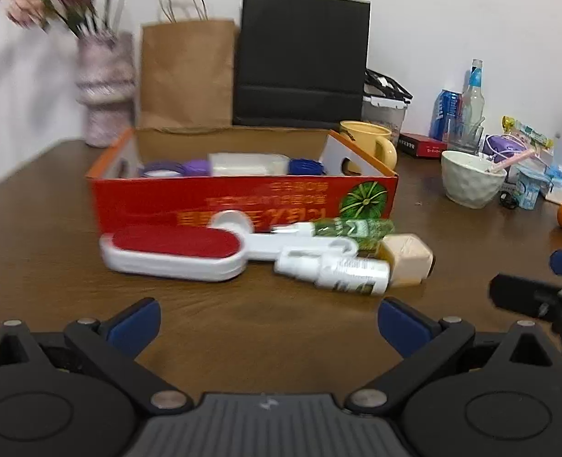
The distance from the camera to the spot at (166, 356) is 21.6 centimetres.
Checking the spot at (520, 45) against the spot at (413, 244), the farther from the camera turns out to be the spot at (520, 45).
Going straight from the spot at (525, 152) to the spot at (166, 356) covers 60.9 centimetres.
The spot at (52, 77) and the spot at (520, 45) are 127.1 centimetres apart.
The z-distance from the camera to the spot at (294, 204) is 35.6 centimetres.
